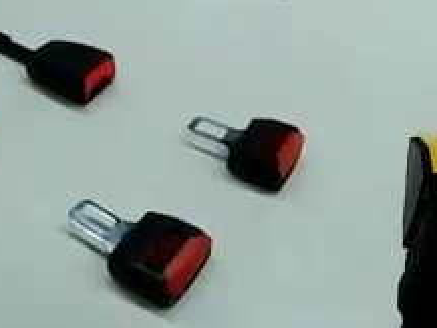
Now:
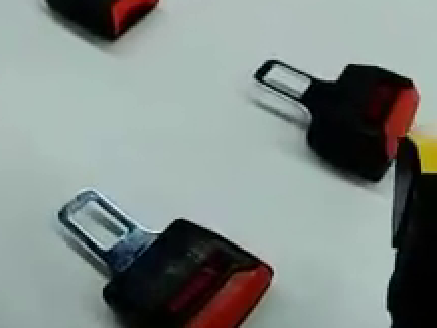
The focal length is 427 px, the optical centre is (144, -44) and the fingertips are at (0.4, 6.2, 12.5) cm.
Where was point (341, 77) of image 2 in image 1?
[248, 126]
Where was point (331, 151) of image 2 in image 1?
[243, 173]
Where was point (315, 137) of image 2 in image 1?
[231, 165]
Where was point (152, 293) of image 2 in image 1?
[137, 257]
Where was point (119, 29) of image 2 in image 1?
[88, 96]
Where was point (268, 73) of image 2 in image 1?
[198, 125]
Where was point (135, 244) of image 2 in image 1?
[121, 231]
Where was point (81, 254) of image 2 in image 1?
[82, 244]
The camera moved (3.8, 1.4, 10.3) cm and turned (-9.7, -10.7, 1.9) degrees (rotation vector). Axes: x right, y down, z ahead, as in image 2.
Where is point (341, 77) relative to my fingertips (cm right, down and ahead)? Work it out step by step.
In image 1: (248, 126)
Lens distortion: too large to triangulate
Depth by eye ≈ 19.8 cm
Right of the camera ≈ 10.2 cm
Down from the camera ≈ 6.3 cm
Offset = (right, down, depth) − fingertips = (10.2, 6.3, 19.8) − (0.4, 6.2, 12.5) = (9.8, 0.1, 7.3) cm
Between the fingers? no
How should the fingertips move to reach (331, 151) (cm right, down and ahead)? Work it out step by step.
In image 1: (243, 173)
Lens distortion: too large to triangulate
Depth by eye ≈ 17.5 cm
Right of the camera ≈ 8.9 cm
Down from the camera ≈ 9.4 cm
Offset = (right, down, depth) − fingertips = (8.9, 9.4, 17.5) − (0.4, 6.2, 12.5) = (8.5, 3.2, 5.0) cm
Between the fingers? no
